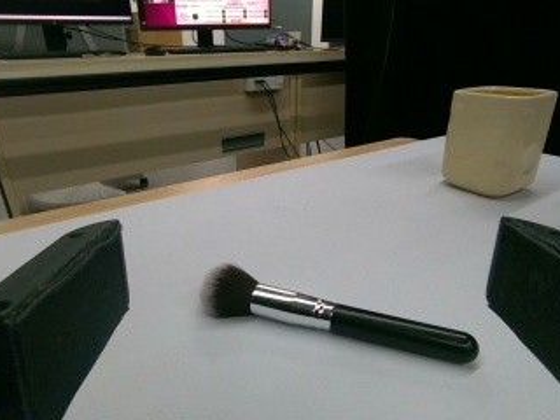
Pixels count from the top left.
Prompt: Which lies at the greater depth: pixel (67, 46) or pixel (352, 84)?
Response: pixel (67, 46)

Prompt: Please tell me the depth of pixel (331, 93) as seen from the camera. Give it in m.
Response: 1.76

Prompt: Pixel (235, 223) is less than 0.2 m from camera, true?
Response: nope

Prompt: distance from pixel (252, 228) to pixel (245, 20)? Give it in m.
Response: 1.68

